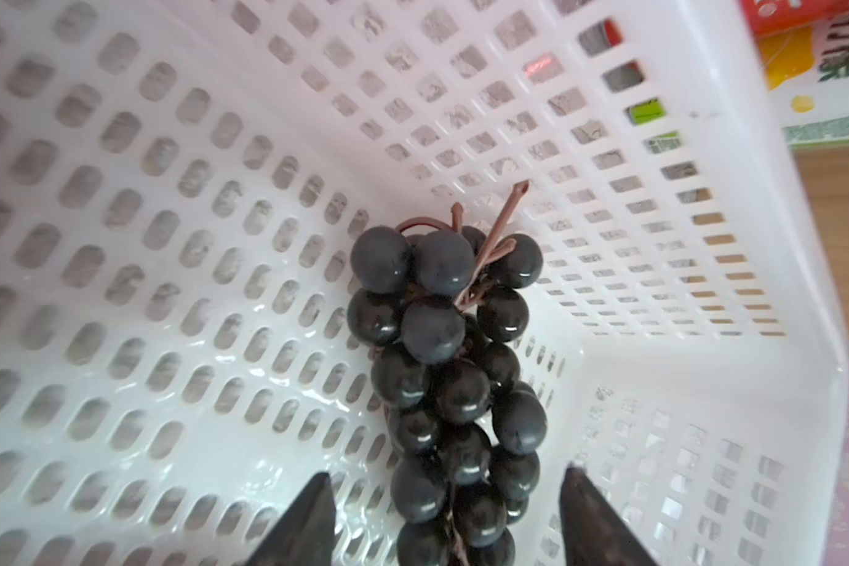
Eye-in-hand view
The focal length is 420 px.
Am I supposed to move up or down in my camera frame to point at the white basket at pixel x=758, y=211? Reply in plain English. Pointing the TCP at the white basket at pixel x=758, y=211 means moving it in the image up.
Question for the scene: gripper goes 2 centimeters ahead in its facing direction — is the white basket at pixel x=758, y=211 still beyond it? (yes/no) Yes
Camera view: the white basket at pixel x=758, y=211 left or right of the gripper? Reply in plain English. The side of the gripper that the white basket at pixel x=758, y=211 is on is the right.
